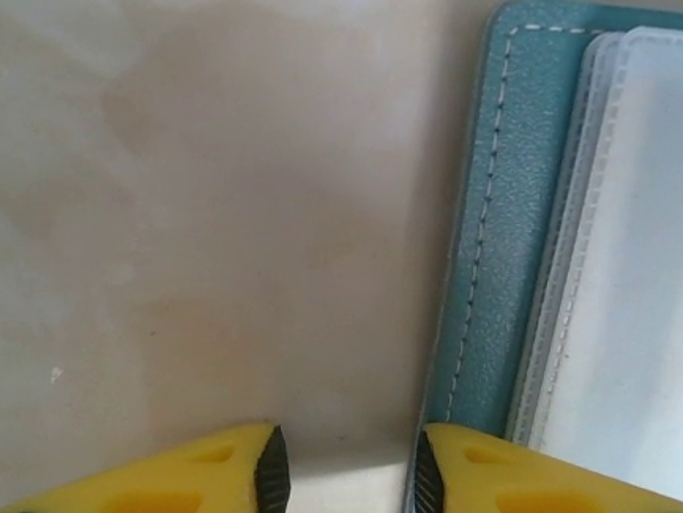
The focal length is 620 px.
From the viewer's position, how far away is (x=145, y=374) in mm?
86

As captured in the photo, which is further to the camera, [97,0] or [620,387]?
[620,387]

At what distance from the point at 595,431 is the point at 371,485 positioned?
0.117 ft

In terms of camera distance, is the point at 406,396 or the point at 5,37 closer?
the point at 5,37

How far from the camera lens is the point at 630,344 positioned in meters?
0.090

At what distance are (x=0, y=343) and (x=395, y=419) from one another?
0.185ft

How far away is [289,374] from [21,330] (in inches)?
1.42

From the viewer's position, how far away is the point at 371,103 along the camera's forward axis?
0.078 m

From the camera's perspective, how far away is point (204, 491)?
0.231ft

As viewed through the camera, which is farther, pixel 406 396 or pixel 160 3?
pixel 406 396

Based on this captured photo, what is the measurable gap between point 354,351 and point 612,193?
0.042 metres

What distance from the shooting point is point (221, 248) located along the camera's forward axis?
82mm

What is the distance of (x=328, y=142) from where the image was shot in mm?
79

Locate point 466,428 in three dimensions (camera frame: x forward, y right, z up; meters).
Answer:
(0.088, 0.017, -0.024)

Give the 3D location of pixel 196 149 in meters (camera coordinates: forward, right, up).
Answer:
(0.077, -0.018, 0.013)

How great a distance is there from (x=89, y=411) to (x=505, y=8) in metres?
0.077

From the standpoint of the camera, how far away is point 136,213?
7.8 centimetres

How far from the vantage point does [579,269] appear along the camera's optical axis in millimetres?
86

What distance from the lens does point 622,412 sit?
9.4cm

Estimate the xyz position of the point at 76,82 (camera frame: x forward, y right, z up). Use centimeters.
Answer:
(7.1, -3.1, 2.0)

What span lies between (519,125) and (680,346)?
0.042 metres
